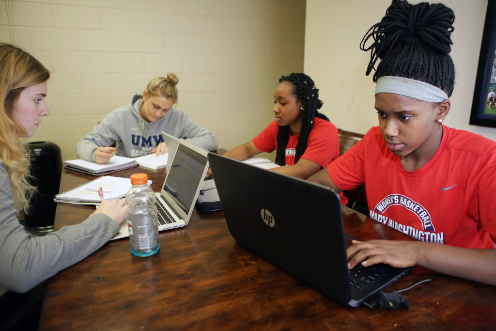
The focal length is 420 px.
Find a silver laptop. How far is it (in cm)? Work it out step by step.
Pixel: (178, 187)
Endpoints: (127, 236), (201, 148)
Size in the image = √((201 - 127)² + (236 - 148)²) = 115 px
True size ≈ 32.9 cm
Depth = focal length · true size / size in the image = 420 · 32.9 / 115 = 120.2 cm
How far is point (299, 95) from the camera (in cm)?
183.3
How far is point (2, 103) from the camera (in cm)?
102.7
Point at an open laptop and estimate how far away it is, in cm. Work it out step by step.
Pixel: (294, 229)
Endpoints: (208, 158), (378, 291)
Size in the image = √((378 - 208)² + (291 - 158)²) = 216 px
True size ≈ 42.1 cm
Depth = focal length · true size / size in the image = 420 · 42.1 / 216 = 81.9 cm
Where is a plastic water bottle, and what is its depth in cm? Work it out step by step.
Pixel: (142, 217)
Endpoints: (138, 173), (144, 256)
Size in the image = √((144 - 138)² + (256 - 173)²) = 83 px
True size ≈ 18.8 cm
Depth = focal length · true size / size in the image = 420 · 18.8 / 83 = 95.1 cm
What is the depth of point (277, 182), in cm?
78.9
